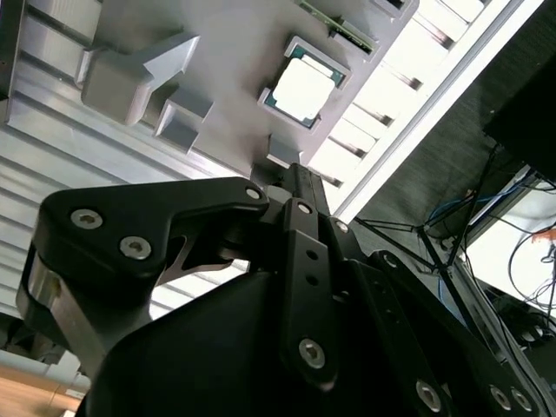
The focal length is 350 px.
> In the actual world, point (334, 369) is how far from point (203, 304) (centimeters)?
2.8 centimeters
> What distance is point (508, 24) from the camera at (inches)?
11.0 inches
